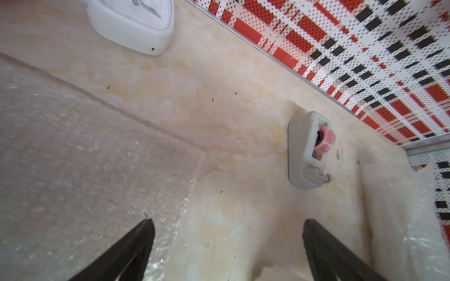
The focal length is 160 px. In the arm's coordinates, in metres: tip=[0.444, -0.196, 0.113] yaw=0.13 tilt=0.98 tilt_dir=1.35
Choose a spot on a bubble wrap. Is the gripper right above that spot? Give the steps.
Bubble wrap: at (92, 172)
Where the gripper would land: (187, 222)
Error right in the picture ~ -0.095 m
Error up in the picture ~ 0.042 m
Picture right, in the arm's axes = (cos(yaw), sin(yaw)) = (cos(0.13), sin(0.13)) = (0.992, 0.130)
Picture up, in the arm's axes = (-sin(yaw), cos(yaw)) = (-0.130, 0.992)
Move = error right * picture right + error up * picture up = -0.095 * (0.992, 0.130) + 0.042 * (-0.130, 0.992) = (-0.100, 0.029) m
New position = tip + move = (0.444, -0.196) + (-0.100, 0.029) = (0.344, -0.167) m
Length of the move = sqrt((-0.100)**2 + 0.029**2) = 0.104 m
Lined up (within 0.02 m)? 0.104 >= 0.02, so no
